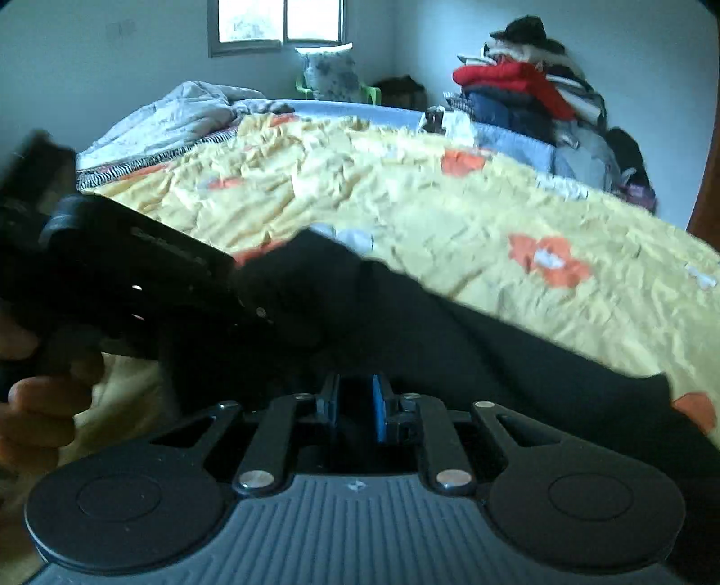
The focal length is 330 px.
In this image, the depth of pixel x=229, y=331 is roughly 17.3 cm.
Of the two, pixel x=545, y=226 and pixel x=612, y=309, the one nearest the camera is pixel x=612, y=309.
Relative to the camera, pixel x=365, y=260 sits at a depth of 22.7 cm.
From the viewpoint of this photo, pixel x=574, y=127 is 143.5 cm away.
